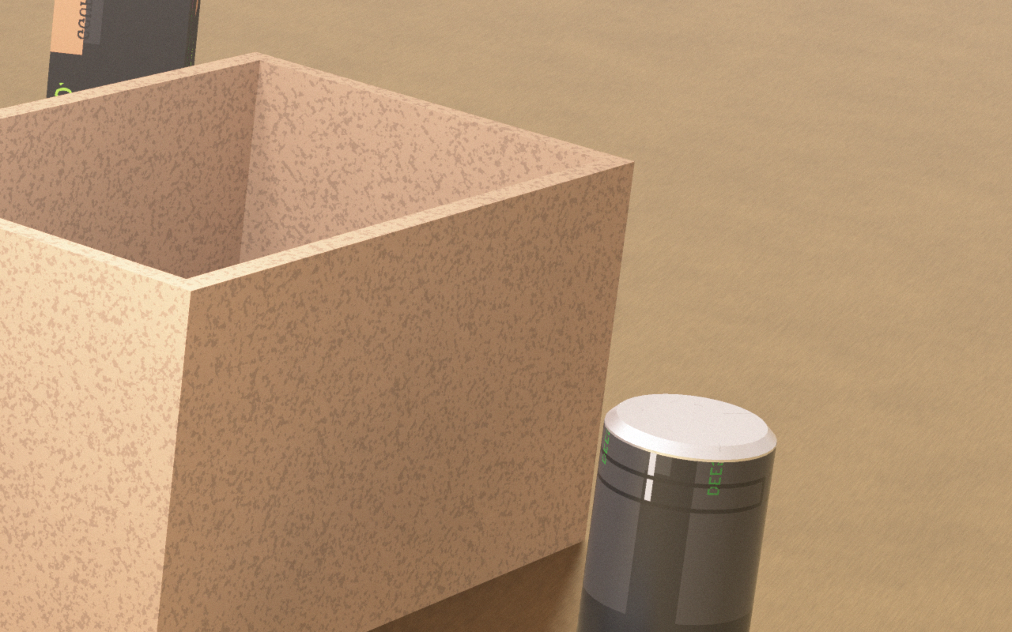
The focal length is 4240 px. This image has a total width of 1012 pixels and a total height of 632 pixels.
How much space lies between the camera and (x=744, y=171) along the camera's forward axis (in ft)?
7.987

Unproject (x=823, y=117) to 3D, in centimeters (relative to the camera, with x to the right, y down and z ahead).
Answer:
(19.3, -12.1, 257.5)

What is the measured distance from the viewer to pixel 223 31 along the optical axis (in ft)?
8.537

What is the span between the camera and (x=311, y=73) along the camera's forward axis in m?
1.848

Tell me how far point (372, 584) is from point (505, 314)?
0.124 meters

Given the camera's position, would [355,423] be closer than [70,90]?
Yes

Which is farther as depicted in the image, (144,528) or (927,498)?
(927,498)

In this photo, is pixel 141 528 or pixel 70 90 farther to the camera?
pixel 70 90

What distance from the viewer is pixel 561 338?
1760 millimetres

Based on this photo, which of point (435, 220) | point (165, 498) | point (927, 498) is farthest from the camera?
point (927, 498)

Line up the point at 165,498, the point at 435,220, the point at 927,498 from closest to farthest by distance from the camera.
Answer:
1. the point at 165,498
2. the point at 435,220
3. the point at 927,498

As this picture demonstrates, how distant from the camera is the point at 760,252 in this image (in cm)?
227.8

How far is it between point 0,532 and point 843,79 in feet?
3.830

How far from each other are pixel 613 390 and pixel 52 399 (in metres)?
0.498

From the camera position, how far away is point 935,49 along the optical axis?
2783mm

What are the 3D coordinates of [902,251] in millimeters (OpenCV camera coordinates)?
(216, -35, 2312)

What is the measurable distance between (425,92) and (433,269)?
2.834 feet

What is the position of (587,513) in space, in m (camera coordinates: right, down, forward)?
(0.035, 0.085, 1.819)

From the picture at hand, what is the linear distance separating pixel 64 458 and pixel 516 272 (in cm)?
22.9

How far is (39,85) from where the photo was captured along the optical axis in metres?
2.431

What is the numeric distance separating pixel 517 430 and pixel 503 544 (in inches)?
2.00

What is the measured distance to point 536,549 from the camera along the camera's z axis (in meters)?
1.790

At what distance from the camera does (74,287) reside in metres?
1.560
